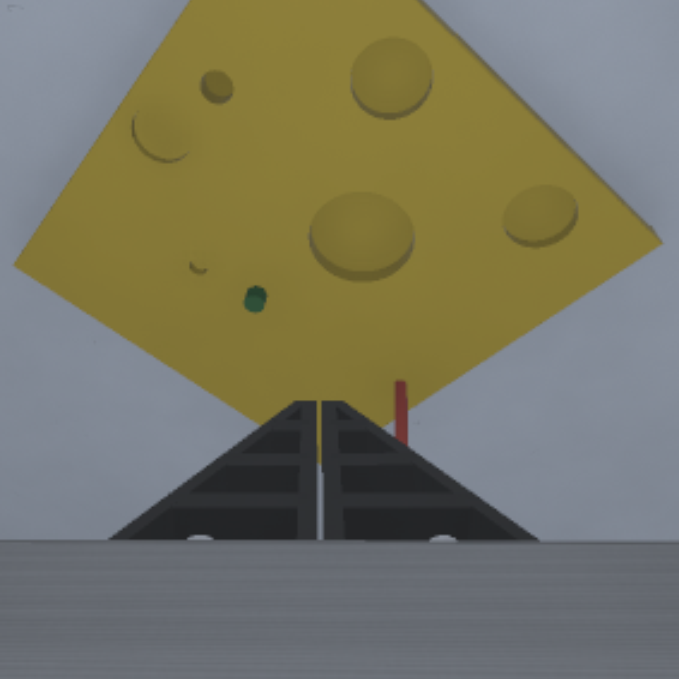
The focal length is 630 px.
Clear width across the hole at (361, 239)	4 cm
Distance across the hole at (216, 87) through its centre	1 cm
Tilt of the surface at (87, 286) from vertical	90°
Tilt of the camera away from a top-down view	41°
